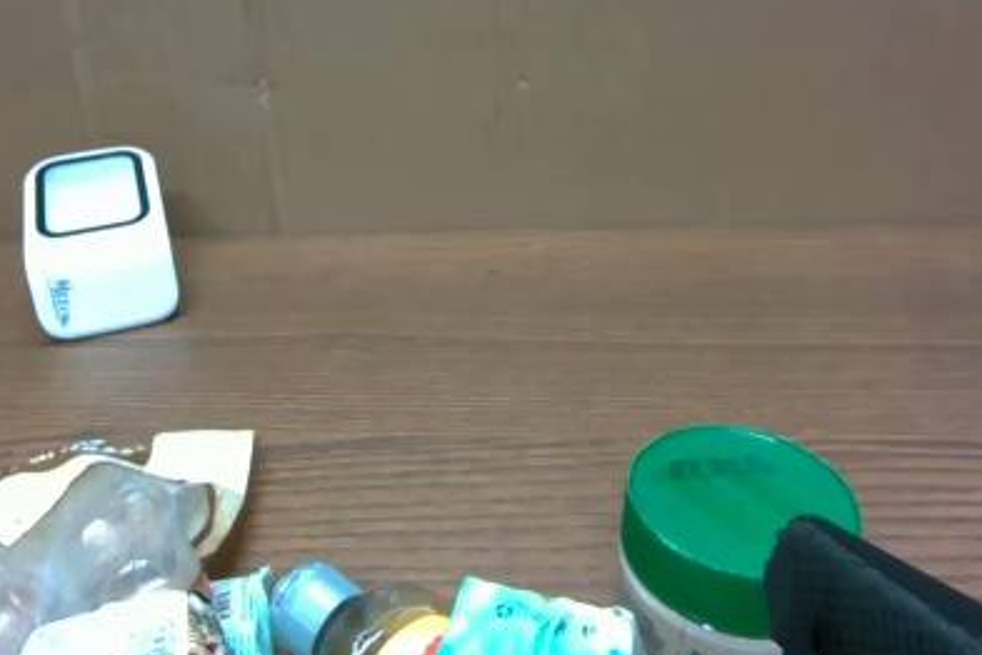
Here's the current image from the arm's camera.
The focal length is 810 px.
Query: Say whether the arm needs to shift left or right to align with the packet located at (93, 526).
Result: Left, that's it.
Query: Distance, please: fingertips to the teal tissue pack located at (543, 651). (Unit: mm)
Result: That's about 140mm.
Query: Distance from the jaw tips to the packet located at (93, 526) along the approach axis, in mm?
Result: 155mm ahead.
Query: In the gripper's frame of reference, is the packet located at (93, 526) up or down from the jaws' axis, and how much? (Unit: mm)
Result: You'd move 141mm down.
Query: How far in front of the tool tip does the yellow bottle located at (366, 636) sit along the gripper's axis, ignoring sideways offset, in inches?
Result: 4.4in.
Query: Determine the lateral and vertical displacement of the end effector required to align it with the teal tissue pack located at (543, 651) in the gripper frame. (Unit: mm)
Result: Move 41mm to the right and 110mm down.
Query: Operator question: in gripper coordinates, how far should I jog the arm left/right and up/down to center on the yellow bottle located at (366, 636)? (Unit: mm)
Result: Move 6mm to the left and 146mm down.
